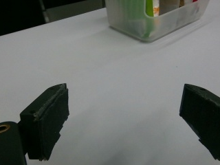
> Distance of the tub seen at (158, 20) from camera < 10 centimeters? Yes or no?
no
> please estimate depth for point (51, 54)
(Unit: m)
roughly 0.28 meters
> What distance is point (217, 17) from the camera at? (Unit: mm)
roughly 381 millimeters
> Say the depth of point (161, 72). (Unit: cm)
roughly 23 centimeters
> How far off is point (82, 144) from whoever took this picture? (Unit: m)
roughly 0.15 meters
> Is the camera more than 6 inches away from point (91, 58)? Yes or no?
yes
